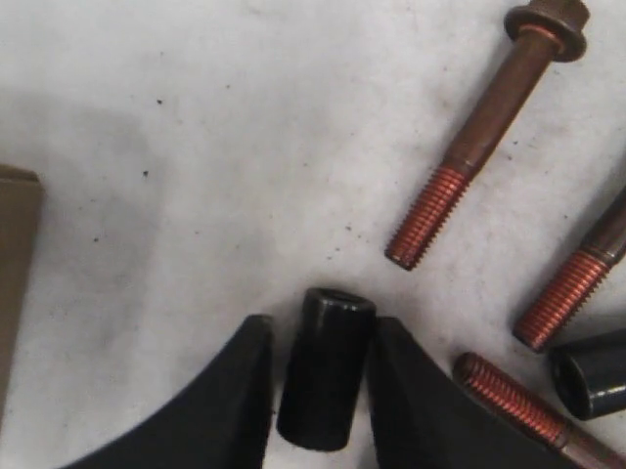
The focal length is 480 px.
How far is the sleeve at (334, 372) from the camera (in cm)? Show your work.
Real size ≈ 1.8 cm
Endpoints: (289, 361), (361, 379)
Size in pixels = √((361 − 289)² + (379 − 361)²) = 74 px
Depth = focal length × real size ÷ size in pixels = 480 × 1.8 ÷ 74 = 11.7 cm
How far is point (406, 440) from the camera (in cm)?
8.1
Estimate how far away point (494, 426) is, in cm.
7.2
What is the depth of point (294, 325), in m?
0.126
